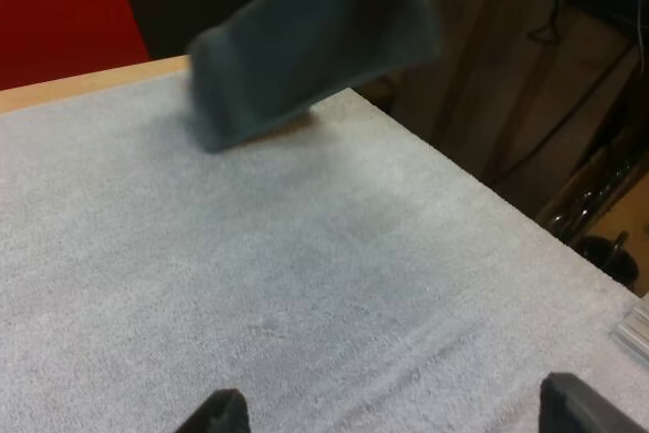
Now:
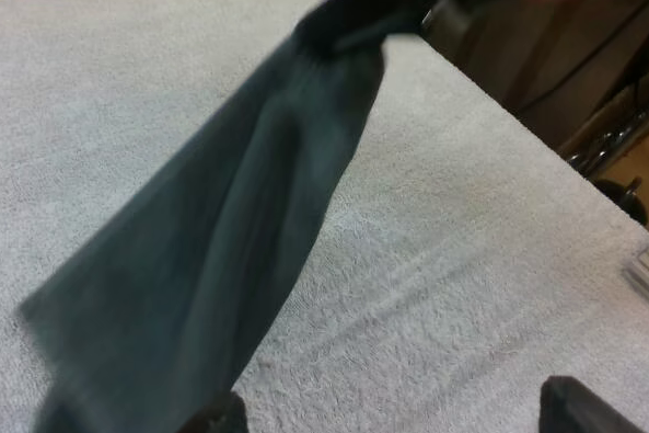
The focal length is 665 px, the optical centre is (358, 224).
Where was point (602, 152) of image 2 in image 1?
[584, 211]
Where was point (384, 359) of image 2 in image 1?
out of view
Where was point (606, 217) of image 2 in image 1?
[589, 281]
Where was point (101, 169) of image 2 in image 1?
[92, 276]
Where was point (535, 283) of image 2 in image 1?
[525, 354]
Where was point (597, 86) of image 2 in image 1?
[572, 148]
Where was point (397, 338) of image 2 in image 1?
[392, 422]
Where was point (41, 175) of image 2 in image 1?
[34, 288]
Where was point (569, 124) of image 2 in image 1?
[550, 186]
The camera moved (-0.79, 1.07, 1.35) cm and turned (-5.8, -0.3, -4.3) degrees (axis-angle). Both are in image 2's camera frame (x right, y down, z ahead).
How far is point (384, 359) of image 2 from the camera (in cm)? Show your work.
In image 1: out of view, so can't triangulate
Depth by eye ≈ 38.0 cm
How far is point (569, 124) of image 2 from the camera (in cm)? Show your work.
In image 1: (550, 186)
Lens distortion: small
Without the rotation = (550, 186) rotated by (5.8, 0.3, 4.3) degrees = (561, 133)
Shift in y = 133 - 124 = 9 px, too small to triangulate
Depth by eye ≈ 103.5 cm
